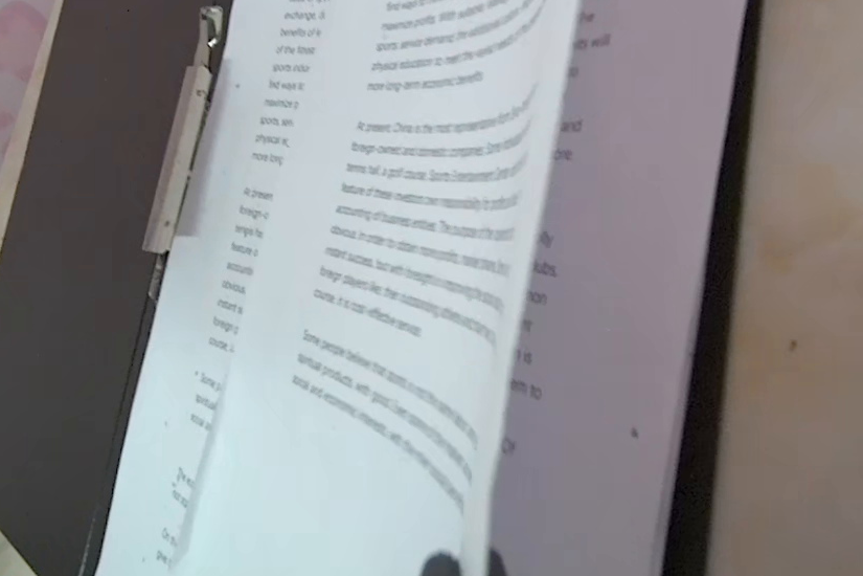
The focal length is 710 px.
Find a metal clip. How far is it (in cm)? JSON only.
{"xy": [187, 122], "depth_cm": 28.6}
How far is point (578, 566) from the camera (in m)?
0.142
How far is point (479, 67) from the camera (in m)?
0.198
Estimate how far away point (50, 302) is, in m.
0.375
